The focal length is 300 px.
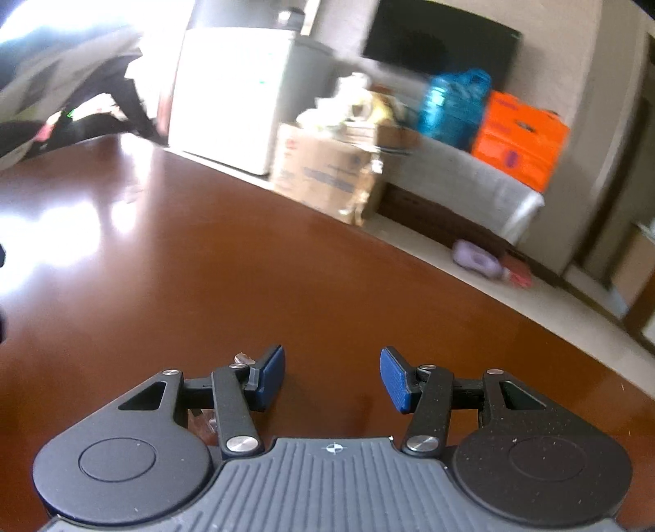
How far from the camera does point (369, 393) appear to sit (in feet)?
0.589

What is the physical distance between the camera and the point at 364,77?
1.118 meters

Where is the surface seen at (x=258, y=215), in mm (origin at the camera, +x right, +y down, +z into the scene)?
(-82, -71, 325)

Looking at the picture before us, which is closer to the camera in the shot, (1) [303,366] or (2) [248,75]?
(1) [303,366]

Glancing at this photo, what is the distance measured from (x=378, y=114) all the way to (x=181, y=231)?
3.745 feet

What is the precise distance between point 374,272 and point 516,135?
4.562 feet

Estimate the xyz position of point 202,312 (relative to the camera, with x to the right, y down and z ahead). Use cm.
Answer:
(-8.9, 2.2, 19.4)

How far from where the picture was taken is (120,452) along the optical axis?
1.68 inches

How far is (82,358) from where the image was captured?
0.434 ft

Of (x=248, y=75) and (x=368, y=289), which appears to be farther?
(x=248, y=75)

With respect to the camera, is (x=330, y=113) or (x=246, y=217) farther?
(x=330, y=113)

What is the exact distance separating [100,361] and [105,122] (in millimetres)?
1074

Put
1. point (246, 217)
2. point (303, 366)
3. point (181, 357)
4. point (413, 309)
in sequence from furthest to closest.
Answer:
point (246, 217) → point (413, 309) → point (303, 366) → point (181, 357)

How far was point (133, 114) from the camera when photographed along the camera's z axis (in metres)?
0.804

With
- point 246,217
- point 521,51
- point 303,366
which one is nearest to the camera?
point 303,366

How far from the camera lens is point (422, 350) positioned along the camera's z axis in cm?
22.2

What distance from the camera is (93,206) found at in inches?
10.04

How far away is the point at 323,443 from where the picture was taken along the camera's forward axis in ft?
0.181

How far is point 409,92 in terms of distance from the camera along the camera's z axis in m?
1.633

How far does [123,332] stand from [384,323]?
19.1 cm

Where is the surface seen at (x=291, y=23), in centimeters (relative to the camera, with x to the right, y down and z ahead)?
(-23.1, -140.5, 121.7)

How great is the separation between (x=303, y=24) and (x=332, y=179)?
1.004 m

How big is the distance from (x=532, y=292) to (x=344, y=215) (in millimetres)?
1174
